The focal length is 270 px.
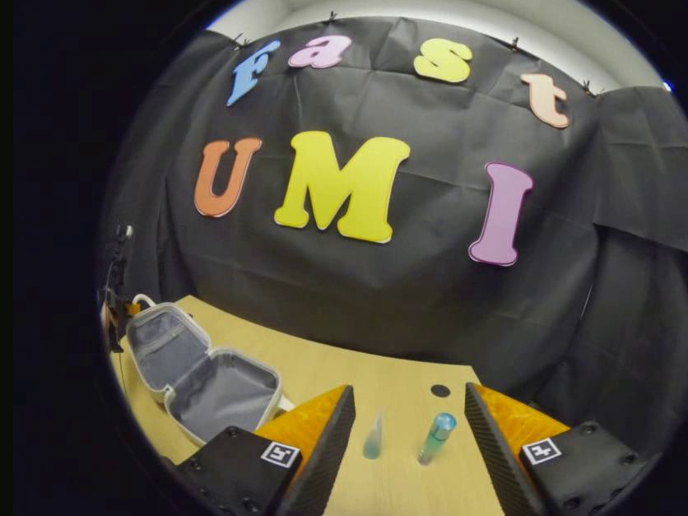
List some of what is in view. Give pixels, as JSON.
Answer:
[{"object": "wooden tabletop", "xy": [392, 481]}]

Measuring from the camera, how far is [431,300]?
2.534ft

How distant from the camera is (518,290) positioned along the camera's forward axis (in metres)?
0.719

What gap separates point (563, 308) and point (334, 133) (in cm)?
100.3

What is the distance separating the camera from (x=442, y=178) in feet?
2.365

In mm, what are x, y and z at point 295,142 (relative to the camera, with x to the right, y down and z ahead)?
(-170, -416, 787)

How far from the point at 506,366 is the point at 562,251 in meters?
0.509

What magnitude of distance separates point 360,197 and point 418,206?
0.170 meters

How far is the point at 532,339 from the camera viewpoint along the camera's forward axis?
0.728m

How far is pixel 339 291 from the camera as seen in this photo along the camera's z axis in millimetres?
822

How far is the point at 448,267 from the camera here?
743 millimetres

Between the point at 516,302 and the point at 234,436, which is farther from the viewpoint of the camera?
the point at 516,302

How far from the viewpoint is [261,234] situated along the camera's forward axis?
853 millimetres

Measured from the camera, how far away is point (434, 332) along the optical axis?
78.7 centimetres

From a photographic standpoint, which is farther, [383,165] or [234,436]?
[383,165]

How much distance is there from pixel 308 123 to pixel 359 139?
0.611 feet

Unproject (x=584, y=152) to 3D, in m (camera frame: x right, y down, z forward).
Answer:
(0.808, -0.487, 0.614)
